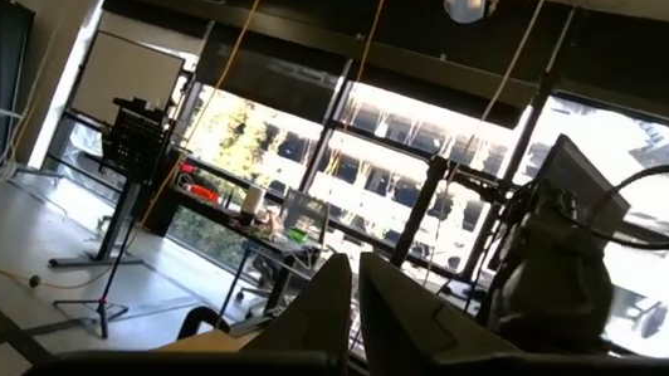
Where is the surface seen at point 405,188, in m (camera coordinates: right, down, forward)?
(0.583, 0.001, 3.411)

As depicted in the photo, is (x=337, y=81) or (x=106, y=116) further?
(x=106, y=116)

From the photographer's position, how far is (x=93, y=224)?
11.675ft

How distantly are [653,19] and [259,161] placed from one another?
3.099m

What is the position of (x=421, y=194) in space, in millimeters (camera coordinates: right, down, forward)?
(297, 22, 1413)

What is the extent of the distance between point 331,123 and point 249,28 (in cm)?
119.4

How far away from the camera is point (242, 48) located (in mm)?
3809

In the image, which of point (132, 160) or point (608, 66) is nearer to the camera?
point (132, 160)

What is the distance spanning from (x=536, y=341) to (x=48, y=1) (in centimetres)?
501.0

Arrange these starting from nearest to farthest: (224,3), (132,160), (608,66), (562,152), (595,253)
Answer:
1. (595,253)
2. (562,152)
3. (132,160)
4. (608,66)
5. (224,3)

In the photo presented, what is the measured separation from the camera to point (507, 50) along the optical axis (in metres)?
3.126

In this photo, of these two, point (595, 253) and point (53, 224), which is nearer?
point (595, 253)

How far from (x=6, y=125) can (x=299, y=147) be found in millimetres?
2898

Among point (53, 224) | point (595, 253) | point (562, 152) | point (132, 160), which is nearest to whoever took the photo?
point (595, 253)

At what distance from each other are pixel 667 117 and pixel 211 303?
3.473 m

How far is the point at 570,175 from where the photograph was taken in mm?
1064

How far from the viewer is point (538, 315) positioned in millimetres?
294

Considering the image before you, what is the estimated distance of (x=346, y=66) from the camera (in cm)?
354.2

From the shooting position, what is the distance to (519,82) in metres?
3.135

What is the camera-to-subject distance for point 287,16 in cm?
363.8

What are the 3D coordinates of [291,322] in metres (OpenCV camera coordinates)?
(-0.007, 0.022, 0.066)

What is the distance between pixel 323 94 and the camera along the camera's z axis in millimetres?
3579

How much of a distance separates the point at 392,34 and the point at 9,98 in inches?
143.38
